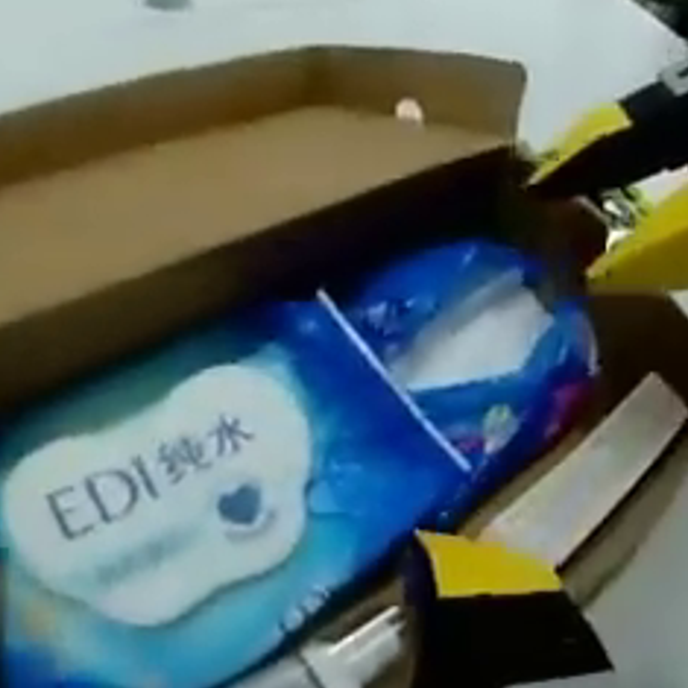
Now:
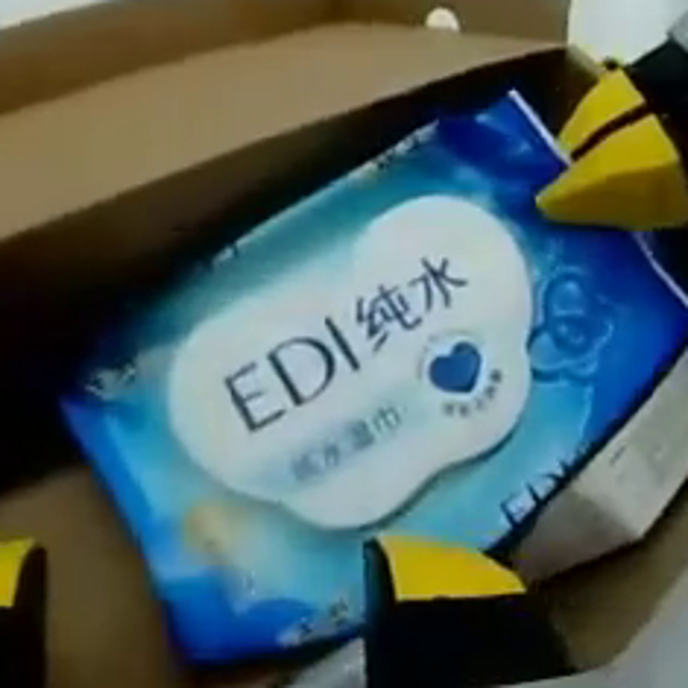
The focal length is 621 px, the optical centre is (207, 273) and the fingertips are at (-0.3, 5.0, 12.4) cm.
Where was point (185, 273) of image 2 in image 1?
[154, 356]
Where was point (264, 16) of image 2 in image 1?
[250, 100]
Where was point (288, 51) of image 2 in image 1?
[266, 139]
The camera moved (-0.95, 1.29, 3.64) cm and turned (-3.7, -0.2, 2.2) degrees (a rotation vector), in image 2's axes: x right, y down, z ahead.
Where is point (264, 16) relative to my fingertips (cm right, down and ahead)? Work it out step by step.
In image 1: (250, 100)
Lens distortion: too large to triangulate
Estimated depth ≈ 31.3 cm
Right of the camera ≈ 3.1 cm
Down from the camera ≈ -13.8 cm
Offset = (right, down, depth) - fingertips = (3.1, -13.8, 31.3) - (-0.3, 5.0, 12.4) = (3.4, -18.8, 18.9) cm
Is that point where the fingertips would close? no
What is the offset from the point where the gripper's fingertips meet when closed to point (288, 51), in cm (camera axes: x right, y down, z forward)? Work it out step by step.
In image 1: (266, 139)
Lens distortion: too large to triangulate
Estimated depth ≈ 27.4 cm
Right of the camera ≈ 3.7 cm
Down from the camera ≈ -10.3 cm
Offset = (right, down, depth) - fingertips = (3.7, -10.3, 27.4) - (-0.3, 5.0, 12.4) = (4.0, -15.3, 15.0) cm
Is that point where the fingertips would close? no
